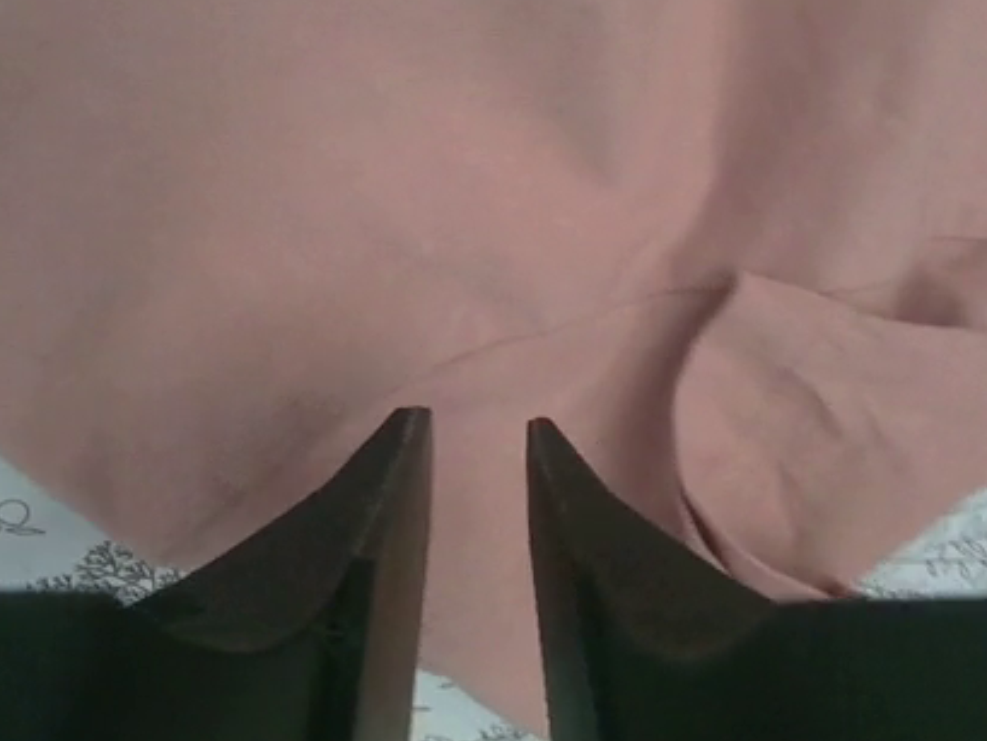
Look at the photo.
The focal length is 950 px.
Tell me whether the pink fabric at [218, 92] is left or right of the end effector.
Left, judging by the image.
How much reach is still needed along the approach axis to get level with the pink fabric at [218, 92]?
About 49 millimeters, forward only.
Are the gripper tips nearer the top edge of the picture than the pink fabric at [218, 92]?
No.
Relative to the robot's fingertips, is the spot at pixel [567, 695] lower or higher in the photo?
In the photo, the spot at pixel [567, 695] appears lower than the robot's fingertips.
